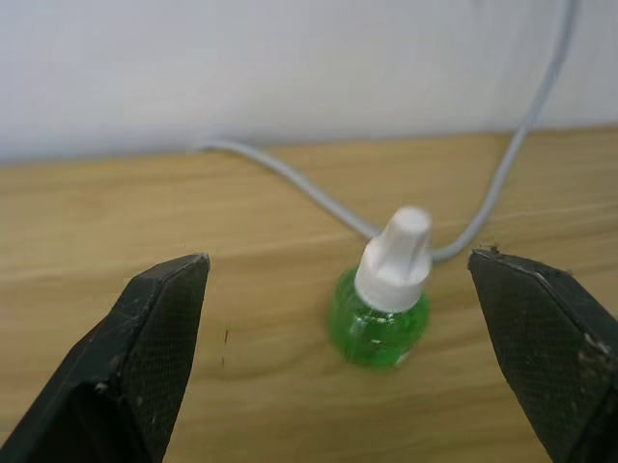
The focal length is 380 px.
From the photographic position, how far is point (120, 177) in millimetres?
279

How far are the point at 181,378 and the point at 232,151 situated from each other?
241 millimetres

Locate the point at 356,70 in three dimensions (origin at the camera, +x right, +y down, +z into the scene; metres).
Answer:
(0.037, -0.120, 0.285)

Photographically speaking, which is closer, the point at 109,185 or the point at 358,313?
the point at 358,313

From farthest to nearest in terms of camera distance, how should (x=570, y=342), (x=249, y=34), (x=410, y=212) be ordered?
(x=249, y=34), (x=410, y=212), (x=570, y=342)

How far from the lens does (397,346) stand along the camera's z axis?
0.161 meters

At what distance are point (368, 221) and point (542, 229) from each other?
117mm

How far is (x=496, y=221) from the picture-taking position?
0.256 m

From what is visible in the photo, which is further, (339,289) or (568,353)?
(339,289)

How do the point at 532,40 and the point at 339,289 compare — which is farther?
the point at 532,40

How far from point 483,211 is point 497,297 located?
0.627 ft

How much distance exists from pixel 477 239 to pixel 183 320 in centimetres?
21.3

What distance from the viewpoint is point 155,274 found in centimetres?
8.1

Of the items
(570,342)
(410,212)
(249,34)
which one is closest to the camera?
(570,342)

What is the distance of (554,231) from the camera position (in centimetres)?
25.2

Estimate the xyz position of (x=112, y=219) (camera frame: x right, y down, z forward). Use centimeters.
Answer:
(-12.8, -0.8, 25.0)

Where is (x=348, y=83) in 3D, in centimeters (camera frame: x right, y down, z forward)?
(3.1, -11.3, 29.1)

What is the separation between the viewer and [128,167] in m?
0.285

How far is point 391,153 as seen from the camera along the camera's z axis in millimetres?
309

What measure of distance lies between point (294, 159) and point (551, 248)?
189 mm

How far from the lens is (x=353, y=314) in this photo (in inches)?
6.28

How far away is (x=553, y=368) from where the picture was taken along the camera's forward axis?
0.067 meters
